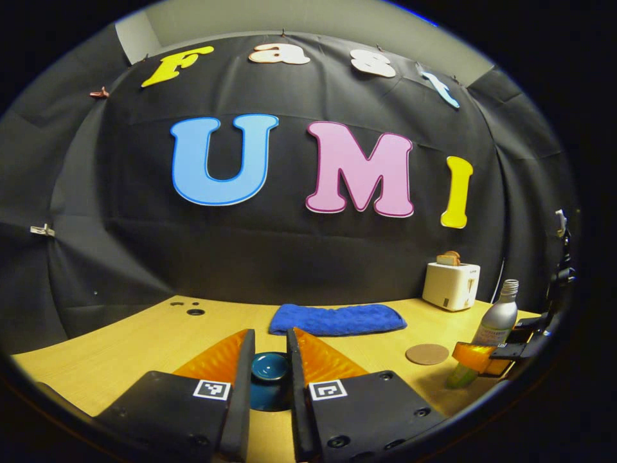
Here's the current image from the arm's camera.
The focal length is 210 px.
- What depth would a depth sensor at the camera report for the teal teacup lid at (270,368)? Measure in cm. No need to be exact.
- 10 cm
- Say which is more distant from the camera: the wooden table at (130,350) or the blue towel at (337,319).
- the blue towel
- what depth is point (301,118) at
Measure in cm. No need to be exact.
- 58 cm
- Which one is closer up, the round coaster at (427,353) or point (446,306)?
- the round coaster at (427,353)
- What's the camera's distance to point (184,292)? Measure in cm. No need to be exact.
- 61 cm
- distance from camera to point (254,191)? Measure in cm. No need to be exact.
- 57 cm
